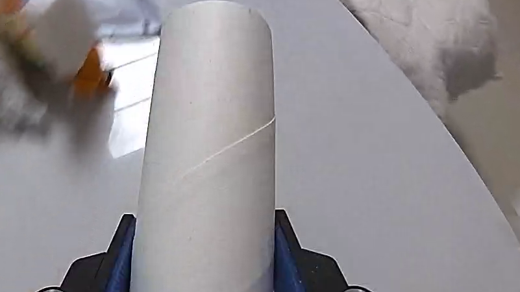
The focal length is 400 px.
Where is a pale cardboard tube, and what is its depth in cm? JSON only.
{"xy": [204, 235], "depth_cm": 9.5}
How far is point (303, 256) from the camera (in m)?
0.09
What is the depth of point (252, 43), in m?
0.12
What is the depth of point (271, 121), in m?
0.12
